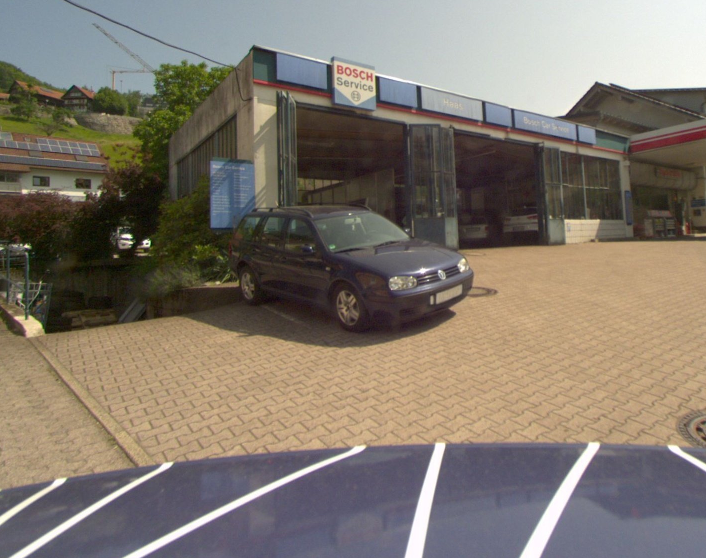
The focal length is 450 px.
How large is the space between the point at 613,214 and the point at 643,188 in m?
3.00

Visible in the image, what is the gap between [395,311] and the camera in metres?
5.06

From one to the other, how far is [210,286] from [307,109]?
463cm

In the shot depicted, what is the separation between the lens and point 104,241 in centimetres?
1807

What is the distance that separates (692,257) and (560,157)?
6.83m

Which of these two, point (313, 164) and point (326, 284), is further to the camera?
point (313, 164)

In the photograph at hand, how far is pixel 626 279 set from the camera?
27.4ft

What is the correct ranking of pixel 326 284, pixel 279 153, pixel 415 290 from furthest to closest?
1. pixel 279 153
2. pixel 326 284
3. pixel 415 290

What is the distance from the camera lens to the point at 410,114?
12.3 metres

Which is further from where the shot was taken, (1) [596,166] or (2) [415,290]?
(1) [596,166]

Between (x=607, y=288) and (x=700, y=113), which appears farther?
(x=700, y=113)

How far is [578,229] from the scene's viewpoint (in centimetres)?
1657

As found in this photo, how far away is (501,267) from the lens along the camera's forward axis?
10633mm

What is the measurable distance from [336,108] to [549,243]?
357 inches

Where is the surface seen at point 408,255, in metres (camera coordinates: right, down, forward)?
(0.77, -0.31, 6.10)

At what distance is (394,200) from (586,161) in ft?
37.6

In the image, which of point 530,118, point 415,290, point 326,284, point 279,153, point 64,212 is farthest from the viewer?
point 64,212

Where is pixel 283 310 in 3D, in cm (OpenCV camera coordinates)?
(-101, 47, 761)

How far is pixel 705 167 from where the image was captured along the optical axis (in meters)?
21.9

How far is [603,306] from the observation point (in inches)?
253

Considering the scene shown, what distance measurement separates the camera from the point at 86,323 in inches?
664

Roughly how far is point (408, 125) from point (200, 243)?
20.3 ft

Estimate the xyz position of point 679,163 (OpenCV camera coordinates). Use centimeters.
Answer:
(1705, -584, 2050)
